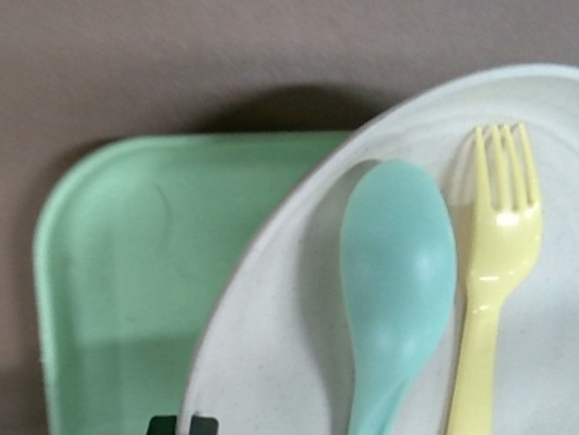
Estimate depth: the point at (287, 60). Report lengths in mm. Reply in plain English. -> 191 mm.
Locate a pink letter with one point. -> I don't see a pink letter.
